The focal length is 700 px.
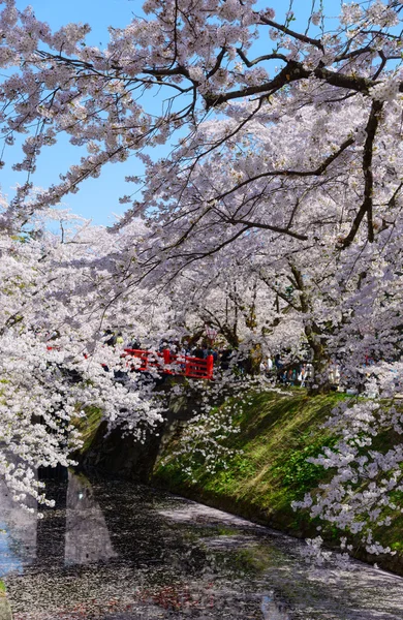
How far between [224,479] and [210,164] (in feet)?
32.9

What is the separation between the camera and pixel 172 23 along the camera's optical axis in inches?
205

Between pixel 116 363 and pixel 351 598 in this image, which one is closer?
pixel 351 598

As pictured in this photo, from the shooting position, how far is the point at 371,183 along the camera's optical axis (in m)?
6.43

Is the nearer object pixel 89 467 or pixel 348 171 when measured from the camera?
pixel 348 171

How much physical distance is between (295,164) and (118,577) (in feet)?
22.9

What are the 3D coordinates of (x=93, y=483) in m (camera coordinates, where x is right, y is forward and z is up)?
(-3.33, 21.47, -5.34)

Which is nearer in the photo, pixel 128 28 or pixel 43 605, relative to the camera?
pixel 128 28

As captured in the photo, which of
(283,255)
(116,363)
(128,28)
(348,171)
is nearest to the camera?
(128,28)

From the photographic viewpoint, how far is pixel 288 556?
40.9ft

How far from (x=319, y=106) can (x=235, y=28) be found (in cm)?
162

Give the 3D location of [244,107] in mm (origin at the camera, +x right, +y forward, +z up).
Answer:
(431, 6996, 2031)

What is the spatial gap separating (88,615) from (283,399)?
37.2ft

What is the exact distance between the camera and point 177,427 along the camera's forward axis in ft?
73.4

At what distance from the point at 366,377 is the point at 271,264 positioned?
2.72 metres

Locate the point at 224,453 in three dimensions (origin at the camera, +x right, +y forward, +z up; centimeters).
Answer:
(64, 1930, -397)

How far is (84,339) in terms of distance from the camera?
15469mm

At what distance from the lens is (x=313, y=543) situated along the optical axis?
8.93 metres

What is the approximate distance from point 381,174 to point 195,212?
10.5ft

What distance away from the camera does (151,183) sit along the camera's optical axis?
6.24 metres

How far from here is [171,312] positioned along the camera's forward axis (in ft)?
62.5

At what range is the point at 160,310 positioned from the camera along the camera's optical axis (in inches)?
766

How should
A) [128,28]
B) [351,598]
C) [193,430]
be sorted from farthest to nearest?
[193,430], [351,598], [128,28]
